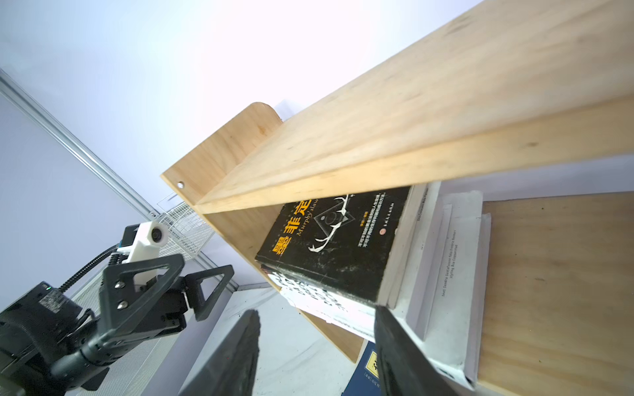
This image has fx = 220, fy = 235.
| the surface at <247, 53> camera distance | 37 cm. |
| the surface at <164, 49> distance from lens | 42 cm. |
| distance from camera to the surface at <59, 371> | 25 cm. |
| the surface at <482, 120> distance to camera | 7 cm. |
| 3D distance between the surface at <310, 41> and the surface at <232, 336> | 37 cm. |
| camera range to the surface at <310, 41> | 34 cm. |
